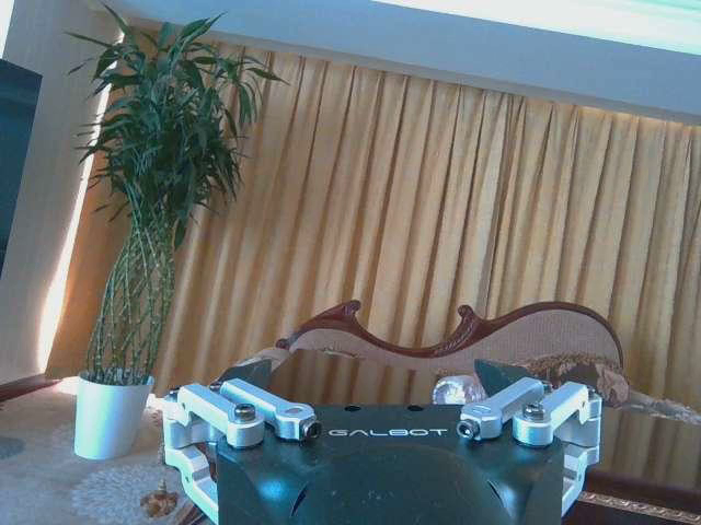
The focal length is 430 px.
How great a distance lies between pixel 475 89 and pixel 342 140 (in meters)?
0.91

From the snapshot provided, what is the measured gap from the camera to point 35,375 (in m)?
2.60

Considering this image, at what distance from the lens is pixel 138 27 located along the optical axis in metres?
2.65

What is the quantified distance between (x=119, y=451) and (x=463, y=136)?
8.321ft

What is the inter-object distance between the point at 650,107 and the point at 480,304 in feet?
5.12

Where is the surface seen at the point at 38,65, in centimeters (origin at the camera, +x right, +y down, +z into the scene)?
(-156.2, -101.3, 213.6)

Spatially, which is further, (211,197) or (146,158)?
(211,197)

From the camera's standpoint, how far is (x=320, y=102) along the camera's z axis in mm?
2740

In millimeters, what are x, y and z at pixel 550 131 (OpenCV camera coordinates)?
(1265, -871, 2742)

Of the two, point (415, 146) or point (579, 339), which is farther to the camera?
point (415, 146)

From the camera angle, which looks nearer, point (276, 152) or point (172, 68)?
point (172, 68)

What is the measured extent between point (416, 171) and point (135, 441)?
2.16m

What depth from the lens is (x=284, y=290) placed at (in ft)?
8.87

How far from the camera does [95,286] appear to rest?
2.70 meters

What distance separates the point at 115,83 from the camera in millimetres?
1822

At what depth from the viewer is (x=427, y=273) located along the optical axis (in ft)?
8.83

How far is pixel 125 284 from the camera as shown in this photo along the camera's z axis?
1963mm

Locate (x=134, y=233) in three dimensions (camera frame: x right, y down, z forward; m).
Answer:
(-0.998, -0.157, 1.965)

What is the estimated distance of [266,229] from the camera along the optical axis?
107.04 inches

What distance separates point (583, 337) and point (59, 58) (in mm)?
3030

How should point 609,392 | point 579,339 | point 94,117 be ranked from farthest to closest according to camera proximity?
point 94,117 → point 579,339 → point 609,392

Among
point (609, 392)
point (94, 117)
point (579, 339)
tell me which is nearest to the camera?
point (609, 392)

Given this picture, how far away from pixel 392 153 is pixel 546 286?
4.149 ft
